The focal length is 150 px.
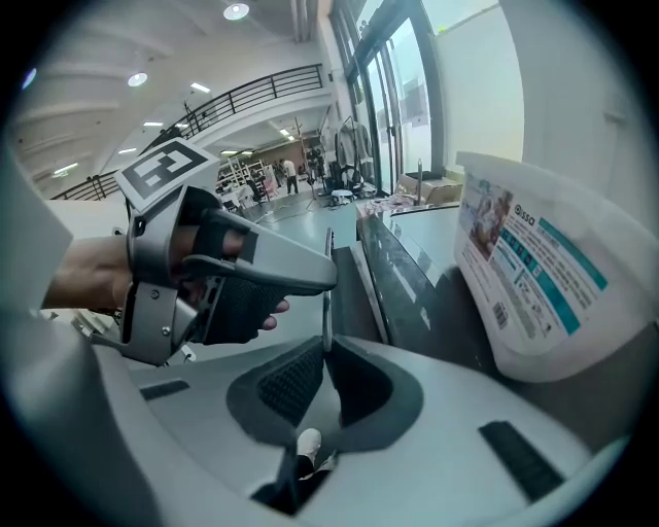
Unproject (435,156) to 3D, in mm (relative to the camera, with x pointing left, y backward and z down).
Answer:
(-1006, -1128, -981)

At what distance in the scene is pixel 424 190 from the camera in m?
0.906

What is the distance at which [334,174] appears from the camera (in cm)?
358.0

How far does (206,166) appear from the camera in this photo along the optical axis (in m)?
0.082

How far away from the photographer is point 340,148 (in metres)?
2.479

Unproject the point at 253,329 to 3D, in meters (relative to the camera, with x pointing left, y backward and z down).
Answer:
(0.068, -0.127, 0.063)

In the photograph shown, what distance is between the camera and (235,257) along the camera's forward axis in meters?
0.090

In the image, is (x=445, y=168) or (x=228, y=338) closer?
(x=228, y=338)

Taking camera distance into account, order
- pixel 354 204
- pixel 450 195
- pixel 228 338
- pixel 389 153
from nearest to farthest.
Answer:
pixel 228 338 < pixel 450 195 < pixel 389 153 < pixel 354 204

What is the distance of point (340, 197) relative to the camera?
2.803 m

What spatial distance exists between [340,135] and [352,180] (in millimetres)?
859

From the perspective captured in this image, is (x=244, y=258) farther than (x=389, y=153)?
No

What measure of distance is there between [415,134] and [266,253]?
2.080 m

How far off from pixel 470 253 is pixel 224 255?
17.1 centimetres

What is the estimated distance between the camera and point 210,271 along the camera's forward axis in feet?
0.289

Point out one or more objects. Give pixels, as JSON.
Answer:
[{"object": "detergent box", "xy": [535, 279]}]

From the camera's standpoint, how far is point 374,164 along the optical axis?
8.240ft

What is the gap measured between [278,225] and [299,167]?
304.6 centimetres
